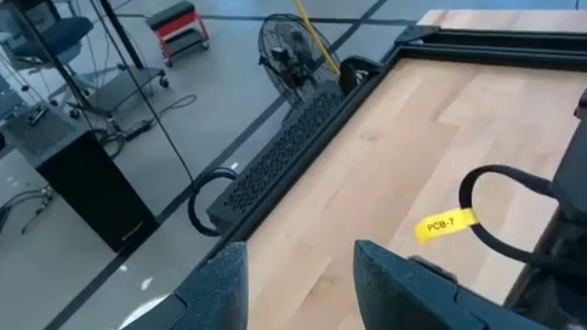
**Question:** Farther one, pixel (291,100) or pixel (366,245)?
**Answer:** pixel (291,100)

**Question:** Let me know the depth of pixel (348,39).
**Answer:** around 10.2ft

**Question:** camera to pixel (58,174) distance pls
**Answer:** around 5.0ft

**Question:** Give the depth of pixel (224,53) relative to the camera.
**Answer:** around 11.3ft

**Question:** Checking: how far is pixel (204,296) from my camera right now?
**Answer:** around 0.2ft

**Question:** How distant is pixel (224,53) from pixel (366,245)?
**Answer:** around 11.6ft

